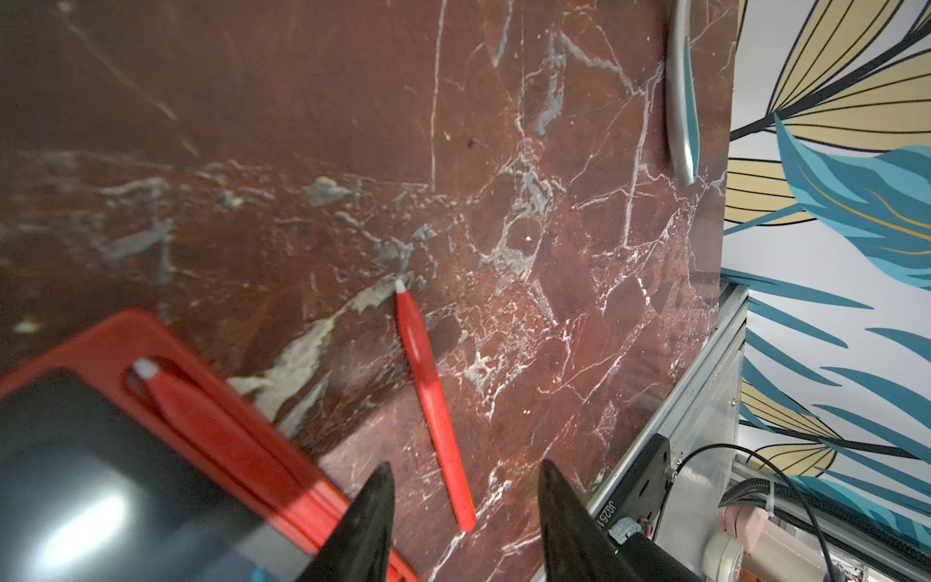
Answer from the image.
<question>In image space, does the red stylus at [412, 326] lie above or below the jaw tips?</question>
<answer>above</answer>
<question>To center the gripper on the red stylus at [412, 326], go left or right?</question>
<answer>left</answer>
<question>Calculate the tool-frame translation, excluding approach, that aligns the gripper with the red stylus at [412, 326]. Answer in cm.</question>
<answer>left 1.8 cm / up 2.7 cm</answer>
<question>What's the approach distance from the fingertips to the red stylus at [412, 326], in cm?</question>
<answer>3.3 cm</answer>
